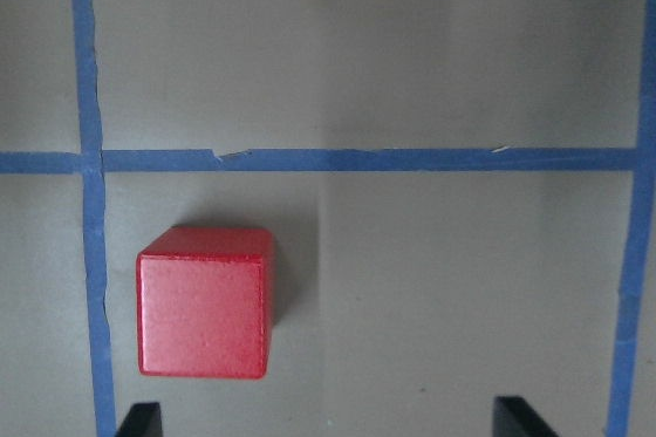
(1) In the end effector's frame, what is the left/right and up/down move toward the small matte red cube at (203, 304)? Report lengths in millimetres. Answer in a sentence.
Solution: The in-plane displacement from the gripper axis to the small matte red cube at (203, 304) amounts to 39 millimetres left and 24 millimetres up.
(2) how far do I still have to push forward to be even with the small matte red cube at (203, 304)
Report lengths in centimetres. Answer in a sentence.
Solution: The small matte red cube at (203, 304) lies ahead of the gripper tips, along the gripper axis, by 2.8 centimetres.
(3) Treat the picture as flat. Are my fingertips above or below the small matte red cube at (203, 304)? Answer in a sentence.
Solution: In the picture, the fingertips are below the small matte red cube at (203, 304).
